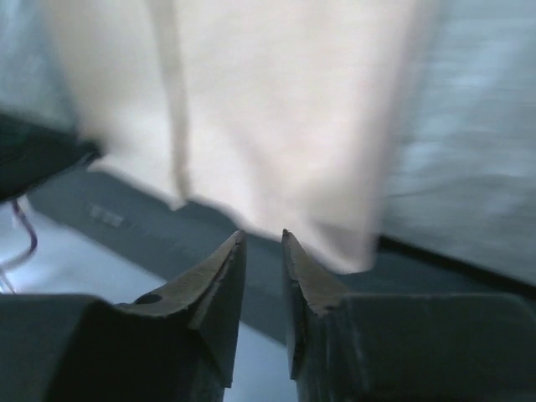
Please estimate the fingertips' distance from the tan cloth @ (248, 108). Answer in a sentence.
Answer: I estimate 0.066 metres.
